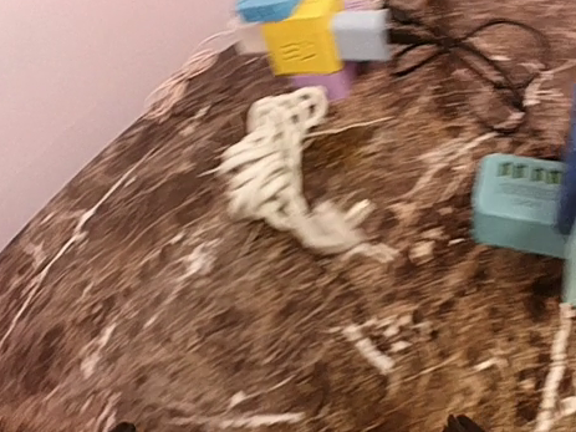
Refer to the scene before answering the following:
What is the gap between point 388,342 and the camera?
8.99 inches

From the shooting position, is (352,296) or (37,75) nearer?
(352,296)

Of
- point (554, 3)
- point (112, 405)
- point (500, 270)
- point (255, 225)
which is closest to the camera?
point (500, 270)

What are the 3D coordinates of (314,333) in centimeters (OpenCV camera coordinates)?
(1.6, 6.9, 24.7)

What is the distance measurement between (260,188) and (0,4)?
1.183 feet

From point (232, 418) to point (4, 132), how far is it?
40.2 cm

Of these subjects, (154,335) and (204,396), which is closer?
(204,396)

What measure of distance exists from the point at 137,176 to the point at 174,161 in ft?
0.142

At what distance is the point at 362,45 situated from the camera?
32.9 centimetres

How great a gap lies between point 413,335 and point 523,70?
0.264m

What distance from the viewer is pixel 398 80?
1.215 ft

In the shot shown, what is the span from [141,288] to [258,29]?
0.240 m

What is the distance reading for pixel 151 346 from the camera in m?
0.277

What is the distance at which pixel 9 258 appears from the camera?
1.333ft

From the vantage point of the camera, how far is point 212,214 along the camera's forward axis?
337 mm

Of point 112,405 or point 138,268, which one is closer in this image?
point 112,405

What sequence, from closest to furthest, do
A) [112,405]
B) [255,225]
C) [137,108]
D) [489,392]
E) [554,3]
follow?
[489,392] → [112,405] → [255,225] → [554,3] → [137,108]

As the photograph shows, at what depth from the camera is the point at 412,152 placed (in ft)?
1.018

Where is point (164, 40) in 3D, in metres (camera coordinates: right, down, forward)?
(-0.157, -0.224, 0.499)

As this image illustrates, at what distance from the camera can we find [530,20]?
0.374 meters

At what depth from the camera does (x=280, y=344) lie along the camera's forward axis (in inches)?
9.81

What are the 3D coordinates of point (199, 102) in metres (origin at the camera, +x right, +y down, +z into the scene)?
(-0.098, -0.125, 0.455)

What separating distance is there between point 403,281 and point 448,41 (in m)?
0.195
